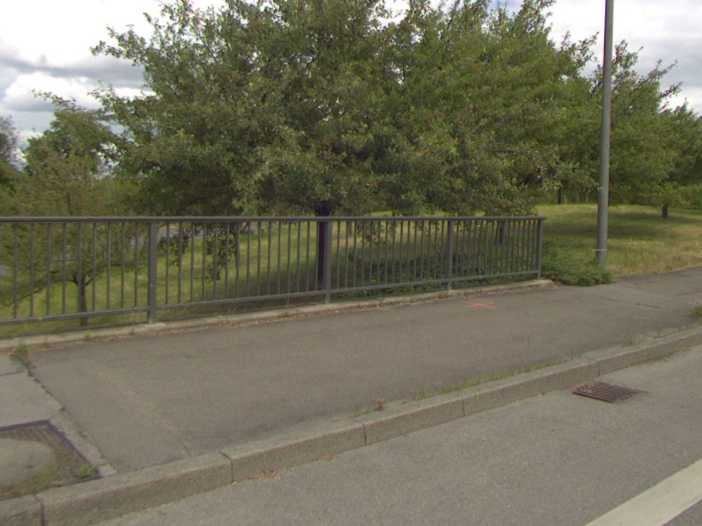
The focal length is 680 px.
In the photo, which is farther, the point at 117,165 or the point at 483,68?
the point at 483,68

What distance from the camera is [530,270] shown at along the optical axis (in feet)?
34.9

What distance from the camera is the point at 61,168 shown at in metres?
21.5

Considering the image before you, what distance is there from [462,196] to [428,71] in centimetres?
247

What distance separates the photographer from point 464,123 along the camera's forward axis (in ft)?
36.7

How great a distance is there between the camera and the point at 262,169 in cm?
986

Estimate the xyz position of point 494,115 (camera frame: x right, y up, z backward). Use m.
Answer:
(2.51, 2.50, -11.72)

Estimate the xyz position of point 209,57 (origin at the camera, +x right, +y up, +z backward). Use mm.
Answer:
(-2211, 3087, -10310)

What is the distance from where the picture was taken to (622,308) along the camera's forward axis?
9.04 metres

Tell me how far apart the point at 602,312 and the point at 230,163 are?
5627mm

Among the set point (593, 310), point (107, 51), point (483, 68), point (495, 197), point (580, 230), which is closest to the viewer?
point (593, 310)

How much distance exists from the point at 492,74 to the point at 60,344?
16503 mm

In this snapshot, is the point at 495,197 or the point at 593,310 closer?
the point at 593,310

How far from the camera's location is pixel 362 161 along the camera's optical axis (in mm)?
11163

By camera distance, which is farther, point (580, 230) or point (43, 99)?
point (580, 230)

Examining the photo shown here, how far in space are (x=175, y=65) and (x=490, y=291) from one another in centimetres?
723

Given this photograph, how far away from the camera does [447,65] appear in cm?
1057

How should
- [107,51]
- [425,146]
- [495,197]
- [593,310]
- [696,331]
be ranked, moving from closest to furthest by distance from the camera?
[696,331] → [593,310] → [425,146] → [495,197] → [107,51]

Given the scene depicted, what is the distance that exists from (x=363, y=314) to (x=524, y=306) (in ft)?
7.76

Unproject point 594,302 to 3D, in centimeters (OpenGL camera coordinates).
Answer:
(338, -51, -948)

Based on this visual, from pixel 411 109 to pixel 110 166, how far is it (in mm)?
5127

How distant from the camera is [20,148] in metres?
21.6

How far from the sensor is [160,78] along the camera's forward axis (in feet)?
42.3
